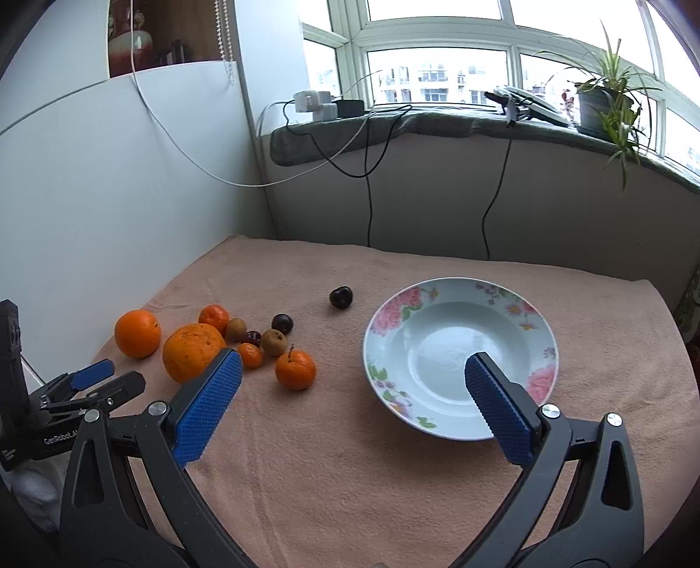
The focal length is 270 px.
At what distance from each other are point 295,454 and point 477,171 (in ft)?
1.571

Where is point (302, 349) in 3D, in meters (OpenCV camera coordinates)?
(-0.052, 0.078, 0.275)

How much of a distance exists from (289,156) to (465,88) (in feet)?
3.116

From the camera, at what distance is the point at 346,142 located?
18.44 inches

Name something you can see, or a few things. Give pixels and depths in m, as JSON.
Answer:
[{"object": "floral plate", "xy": [543, 332], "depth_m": 0.203}]

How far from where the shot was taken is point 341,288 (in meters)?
0.316

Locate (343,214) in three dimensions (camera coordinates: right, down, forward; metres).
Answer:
(-0.017, -0.130, 0.560)

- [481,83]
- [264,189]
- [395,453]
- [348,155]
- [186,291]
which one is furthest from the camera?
[481,83]

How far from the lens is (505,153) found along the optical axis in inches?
14.66

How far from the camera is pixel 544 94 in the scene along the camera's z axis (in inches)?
28.92

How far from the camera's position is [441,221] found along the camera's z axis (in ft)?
1.589

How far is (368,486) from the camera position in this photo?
150mm

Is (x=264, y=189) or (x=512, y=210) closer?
(x=512, y=210)

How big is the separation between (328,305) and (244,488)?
0.227 m

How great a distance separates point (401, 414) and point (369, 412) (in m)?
0.043

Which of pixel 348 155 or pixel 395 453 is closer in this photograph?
pixel 395 453

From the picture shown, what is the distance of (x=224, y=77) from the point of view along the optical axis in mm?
407

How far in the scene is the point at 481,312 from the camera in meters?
0.259
